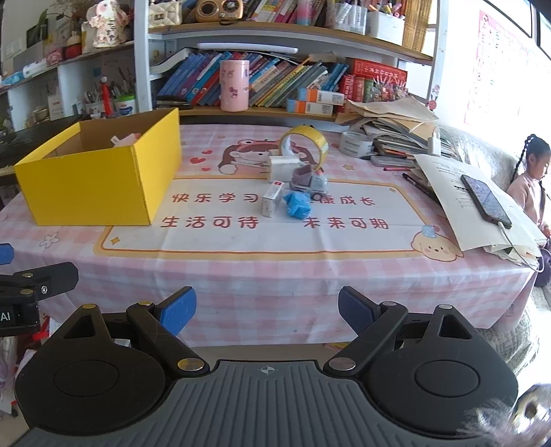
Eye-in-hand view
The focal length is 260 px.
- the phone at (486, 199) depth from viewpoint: 35.0 centimetres
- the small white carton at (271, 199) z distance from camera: 34.2 centimetres
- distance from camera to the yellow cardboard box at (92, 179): 27.1 centimetres
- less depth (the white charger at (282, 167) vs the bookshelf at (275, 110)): The white charger
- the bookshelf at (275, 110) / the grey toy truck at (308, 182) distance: 47.4 centimetres
